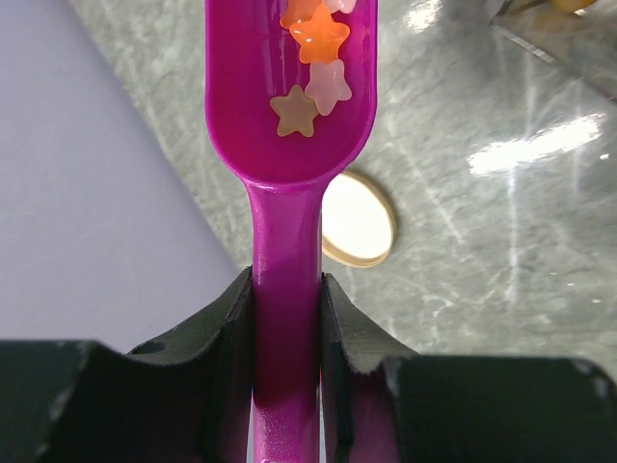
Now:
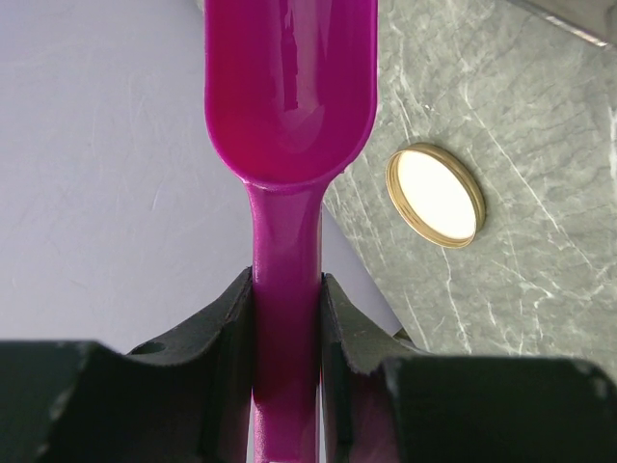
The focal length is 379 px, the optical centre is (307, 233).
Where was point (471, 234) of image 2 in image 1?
[385, 252]
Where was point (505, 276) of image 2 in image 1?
[410, 290]
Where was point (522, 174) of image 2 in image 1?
[434, 196]
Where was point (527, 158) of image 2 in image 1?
[441, 182]
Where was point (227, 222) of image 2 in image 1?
[98, 251]
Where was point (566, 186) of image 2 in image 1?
[471, 206]
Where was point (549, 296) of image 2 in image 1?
[448, 305]
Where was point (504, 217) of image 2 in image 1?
[414, 235]
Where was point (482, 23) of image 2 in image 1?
[412, 62]
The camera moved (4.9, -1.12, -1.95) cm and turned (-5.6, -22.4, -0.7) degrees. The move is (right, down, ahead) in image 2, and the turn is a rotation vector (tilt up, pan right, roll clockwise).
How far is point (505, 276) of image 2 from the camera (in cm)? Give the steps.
Match in image 1: (410, 290)
Lens distortion: small
Corrected for the turn = (410, 290) rotated by (5.6, 22.4, 0.7) degrees = (596, 263)
Disparity in x = 596 − 505 = 91 px
Pixels from centre = 596 − 307 = 289 px
Depth = (focal length × move right − pixels from centre × move ahead) / disparity = (379 × 4.9 − 289 × (-1.95)) / 91 = (1857.1 − (-563.55)) / 91 = 2420.65 / 91 = 26.6 cm
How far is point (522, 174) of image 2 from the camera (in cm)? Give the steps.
Match in image 1: (434, 196)
Lens distortion: small
Corrected for the turn = (434, 196) rotated by (5.6, 22.4, 0.7) degrees = (641, 146)
Disparity in x = 641 − 522 = 119 px
Pixels from centre = 641 − 307 = 334 px
Depth = (focal length × move right − pixels from centre × move ahead) / disparity = (379 × 4.9 − 334 × (-1.95)) / 119 = (1857.1 − (-651.3)) / 119 = 2508.4 / 119 = 21.1 cm
